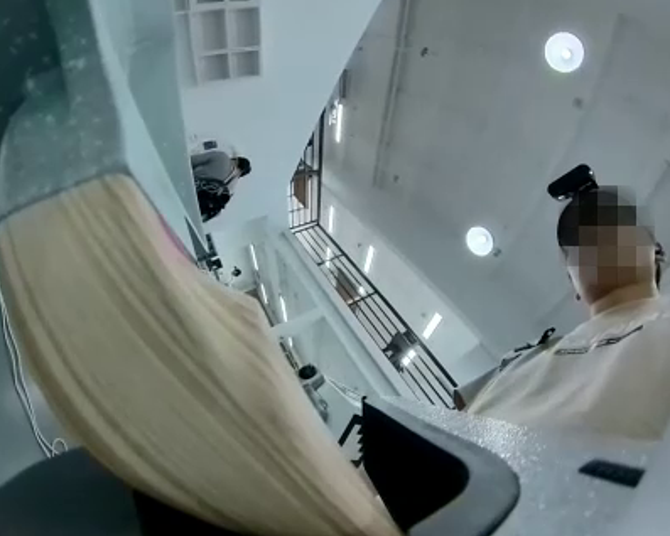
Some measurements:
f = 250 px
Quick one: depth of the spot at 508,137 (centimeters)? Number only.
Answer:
365.0
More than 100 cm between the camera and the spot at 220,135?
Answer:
Yes.
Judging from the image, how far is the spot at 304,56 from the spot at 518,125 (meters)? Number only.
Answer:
3.537
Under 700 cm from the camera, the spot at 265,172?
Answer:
Yes.
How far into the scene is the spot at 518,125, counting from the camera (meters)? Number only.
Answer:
3.417
